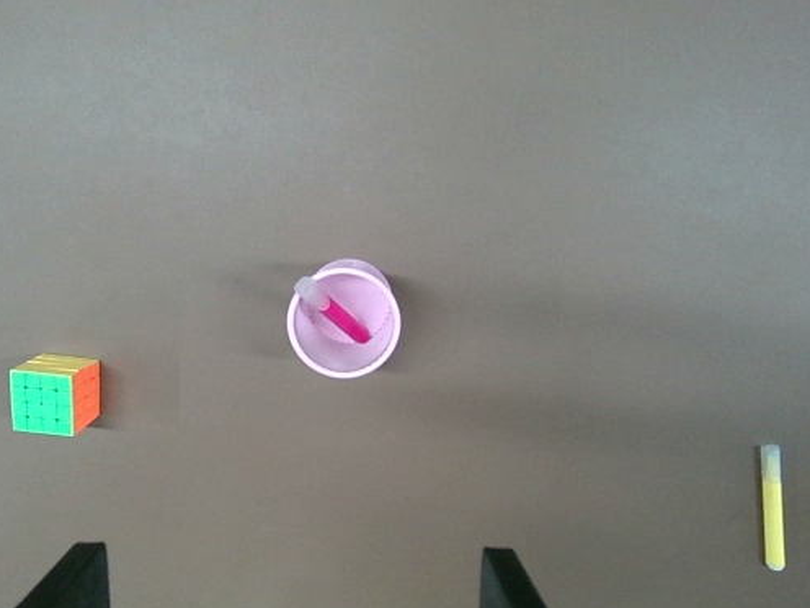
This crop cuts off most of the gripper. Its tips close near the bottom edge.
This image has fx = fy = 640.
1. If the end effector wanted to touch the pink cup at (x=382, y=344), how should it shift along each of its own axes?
5.0 cm right, 3.2 cm up, 36.9 cm forward.
